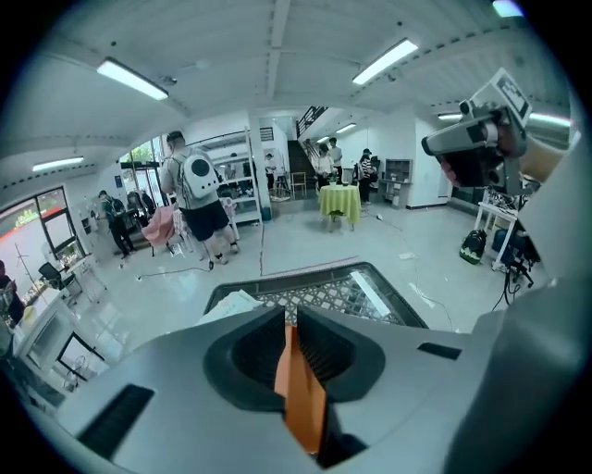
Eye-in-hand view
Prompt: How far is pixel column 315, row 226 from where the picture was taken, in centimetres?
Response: 261.3 centimetres.

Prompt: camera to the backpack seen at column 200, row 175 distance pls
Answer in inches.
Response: 46.9 inches.

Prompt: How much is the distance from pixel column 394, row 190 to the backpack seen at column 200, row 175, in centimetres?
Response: 411.7 centimetres.

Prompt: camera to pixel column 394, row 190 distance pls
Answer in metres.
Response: 3.086 metres.

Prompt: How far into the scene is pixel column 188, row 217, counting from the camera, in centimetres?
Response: 137.8 centimetres.

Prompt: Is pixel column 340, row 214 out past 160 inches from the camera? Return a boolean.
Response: False

